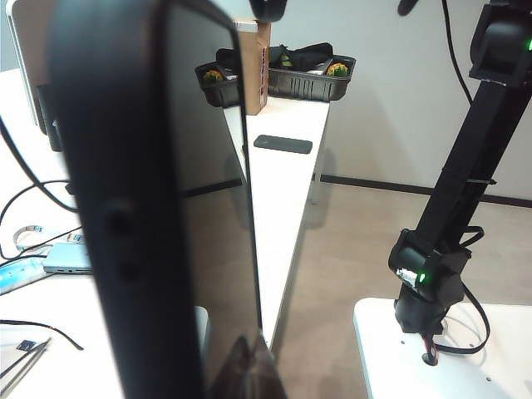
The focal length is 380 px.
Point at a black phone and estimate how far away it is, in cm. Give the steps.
Pixel: (267, 141)
Edge pixels: (255, 140), (311, 148)
Apparent size = sqrt((311 - 255)**2 + (148 - 140)**2) = 57 px
Actual size ~ 16.3 cm
Distance from the camera = focal length * actual size / apparent size = 380 * 16.3 / 57 = 108.7 cm
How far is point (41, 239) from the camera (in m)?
0.651
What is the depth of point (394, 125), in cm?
213.8
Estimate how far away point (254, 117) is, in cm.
130.4
